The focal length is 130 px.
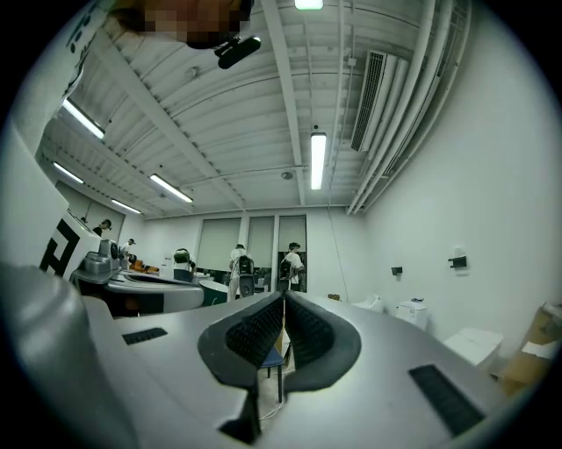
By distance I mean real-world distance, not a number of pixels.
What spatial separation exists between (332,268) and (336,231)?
973 millimetres

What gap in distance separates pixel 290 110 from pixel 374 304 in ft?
10.609

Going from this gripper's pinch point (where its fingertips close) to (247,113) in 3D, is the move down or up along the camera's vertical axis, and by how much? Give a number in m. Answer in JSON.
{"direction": "up", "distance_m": 1.573}

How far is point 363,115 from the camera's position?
1.176 metres

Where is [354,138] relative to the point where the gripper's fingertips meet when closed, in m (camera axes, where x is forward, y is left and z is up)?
(1.444, -0.985, 1.290)

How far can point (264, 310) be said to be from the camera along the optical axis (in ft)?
0.269

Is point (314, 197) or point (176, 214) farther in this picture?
point (176, 214)

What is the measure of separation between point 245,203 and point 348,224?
295.4 cm

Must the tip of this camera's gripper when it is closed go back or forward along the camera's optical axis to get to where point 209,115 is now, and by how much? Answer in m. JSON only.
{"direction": "forward", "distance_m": 1.274}

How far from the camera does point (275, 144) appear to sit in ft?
6.372

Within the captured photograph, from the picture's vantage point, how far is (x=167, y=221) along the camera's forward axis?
4.484m

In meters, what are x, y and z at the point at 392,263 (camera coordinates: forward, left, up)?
(1.999, -1.979, -0.676)

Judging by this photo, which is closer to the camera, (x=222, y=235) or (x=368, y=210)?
(x=368, y=210)

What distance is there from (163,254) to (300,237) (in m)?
5.096

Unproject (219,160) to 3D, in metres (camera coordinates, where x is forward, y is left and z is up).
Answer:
(2.231, 1.251, 1.272)

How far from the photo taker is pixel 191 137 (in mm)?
1671

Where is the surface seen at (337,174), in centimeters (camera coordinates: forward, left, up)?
(255.6, -109.7, 109.5)

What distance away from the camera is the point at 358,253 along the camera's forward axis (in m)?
3.034

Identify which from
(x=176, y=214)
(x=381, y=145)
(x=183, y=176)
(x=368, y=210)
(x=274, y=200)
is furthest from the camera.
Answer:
(x=176, y=214)

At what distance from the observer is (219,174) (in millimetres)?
2594

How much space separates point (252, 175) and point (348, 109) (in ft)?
6.981

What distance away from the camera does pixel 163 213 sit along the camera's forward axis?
173.04 inches

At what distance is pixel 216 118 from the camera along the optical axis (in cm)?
145.5

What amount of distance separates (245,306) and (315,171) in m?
2.276

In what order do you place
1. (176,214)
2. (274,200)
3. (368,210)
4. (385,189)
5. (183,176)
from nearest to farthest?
(385,189) → (183,176) → (368,210) → (274,200) → (176,214)

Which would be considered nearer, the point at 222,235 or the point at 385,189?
the point at 385,189

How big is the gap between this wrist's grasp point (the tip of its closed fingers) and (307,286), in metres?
3.346
